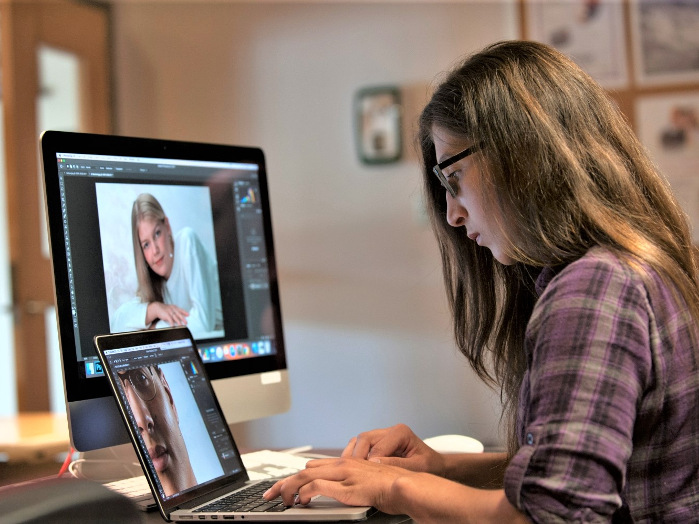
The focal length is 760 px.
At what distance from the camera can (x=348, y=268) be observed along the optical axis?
3299 mm

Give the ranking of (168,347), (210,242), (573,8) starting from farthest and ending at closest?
(573,8)
(210,242)
(168,347)

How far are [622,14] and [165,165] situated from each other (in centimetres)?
234

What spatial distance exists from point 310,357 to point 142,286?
2270mm

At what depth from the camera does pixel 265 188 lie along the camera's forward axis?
1344mm

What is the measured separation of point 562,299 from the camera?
0.73 m

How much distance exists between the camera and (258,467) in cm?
121

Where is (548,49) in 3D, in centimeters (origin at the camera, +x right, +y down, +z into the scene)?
(25, -27, 94)

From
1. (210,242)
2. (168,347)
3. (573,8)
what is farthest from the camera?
(573,8)

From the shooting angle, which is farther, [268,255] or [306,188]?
[306,188]

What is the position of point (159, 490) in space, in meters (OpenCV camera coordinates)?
(-0.22, 0.27, 0.89)

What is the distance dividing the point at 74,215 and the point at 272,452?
542 millimetres

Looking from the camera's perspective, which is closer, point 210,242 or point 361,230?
point 210,242

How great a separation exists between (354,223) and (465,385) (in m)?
0.83

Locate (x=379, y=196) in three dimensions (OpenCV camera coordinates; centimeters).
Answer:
(13, -28, 326)

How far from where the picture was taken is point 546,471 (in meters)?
0.69

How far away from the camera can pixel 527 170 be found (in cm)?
85

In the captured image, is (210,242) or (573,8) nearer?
(210,242)

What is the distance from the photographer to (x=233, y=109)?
349 cm

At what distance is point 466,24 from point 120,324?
243 cm

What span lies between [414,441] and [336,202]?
228cm

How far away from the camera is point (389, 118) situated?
10.6ft

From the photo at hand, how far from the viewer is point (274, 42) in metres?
3.45
